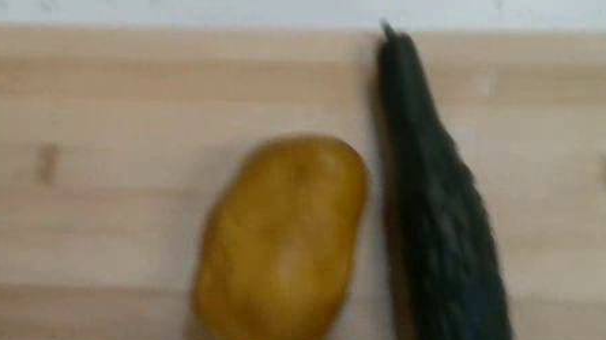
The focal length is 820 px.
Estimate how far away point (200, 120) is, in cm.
37.7
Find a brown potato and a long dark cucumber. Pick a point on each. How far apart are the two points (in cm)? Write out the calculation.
Brown potato: at (279, 245), depth ≈ 29.0 cm
Long dark cucumber: at (455, 310), depth ≈ 29.5 cm
Offset across the image ≈ 6.7 cm
Depth offset = 29.5 − 29.0 = 0.5 cm
Total distance = √(offset across the image² + depth offset²) = √(6.7² + 0.5²) = 6.7 cm
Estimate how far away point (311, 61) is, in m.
0.39
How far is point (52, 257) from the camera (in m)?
0.35
